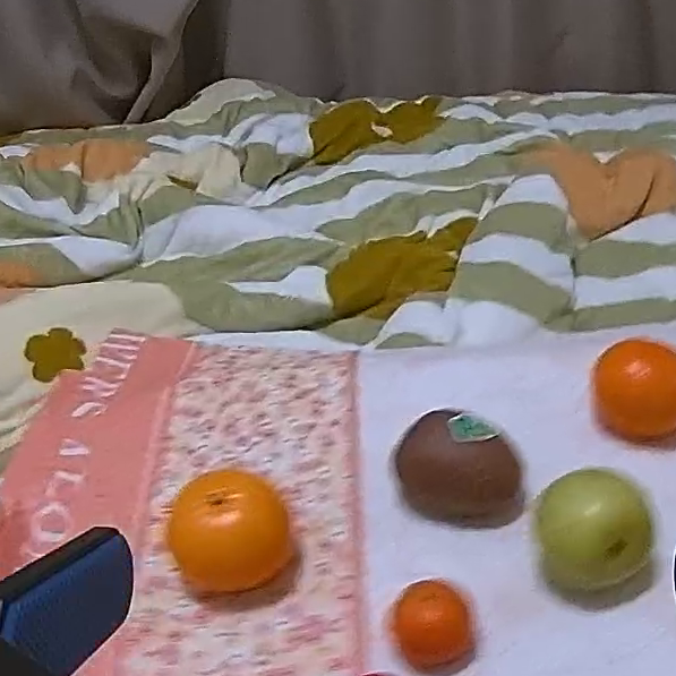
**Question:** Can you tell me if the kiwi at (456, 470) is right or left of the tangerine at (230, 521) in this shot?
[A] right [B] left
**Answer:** [A] right

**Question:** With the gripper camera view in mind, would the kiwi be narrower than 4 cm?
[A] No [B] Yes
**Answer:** [A] No

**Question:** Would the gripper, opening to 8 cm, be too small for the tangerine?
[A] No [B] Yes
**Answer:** [A] No

